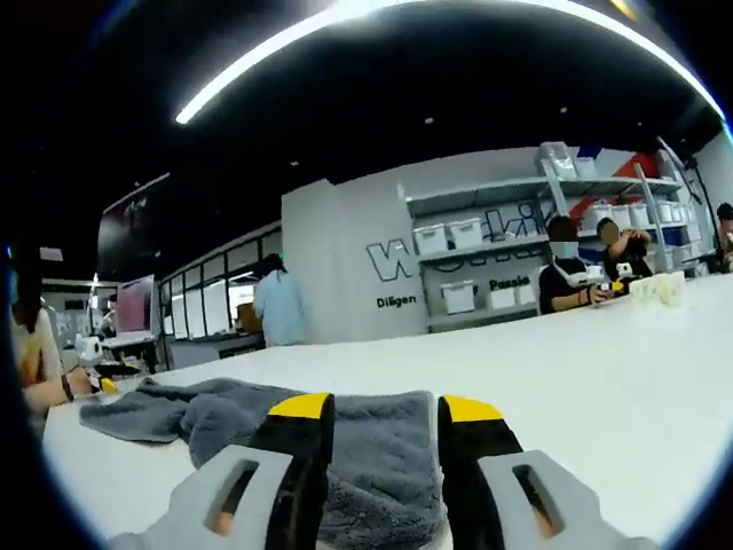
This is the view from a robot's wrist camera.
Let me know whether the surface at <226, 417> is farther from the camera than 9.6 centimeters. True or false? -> true
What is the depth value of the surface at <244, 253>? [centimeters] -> around 396.5 centimeters
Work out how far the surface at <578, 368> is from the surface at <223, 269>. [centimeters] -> around 515.5 centimeters
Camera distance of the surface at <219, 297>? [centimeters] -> around 411.3 centimeters
